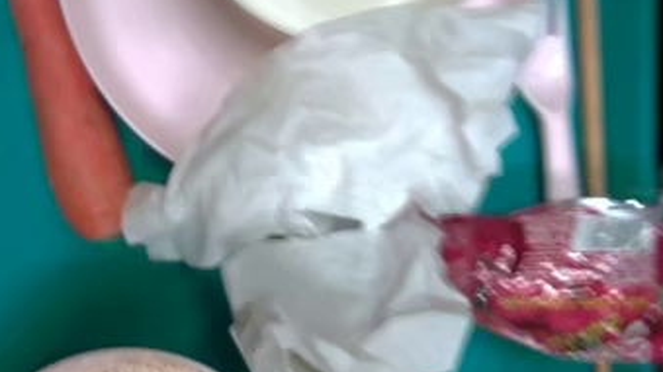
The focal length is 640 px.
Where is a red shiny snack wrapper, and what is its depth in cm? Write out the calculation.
Location: (568, 271)
Edge pixels: (558, 204), (579, 359)
Apparent span = √((579 - 558)² + (359 - 204)²) = 156 px
True span ≈ 6.5 cm
Depth = focal length · true span / apparent span = 640 · 6.5 / 156 = 26.7 cm
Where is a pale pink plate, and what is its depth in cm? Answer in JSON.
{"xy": [173, 44], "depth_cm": 25.1}
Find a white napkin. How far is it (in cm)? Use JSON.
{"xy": [351, 143], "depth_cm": 21.6}
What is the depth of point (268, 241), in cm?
22.8
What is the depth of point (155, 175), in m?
0.26
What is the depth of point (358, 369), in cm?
21.9
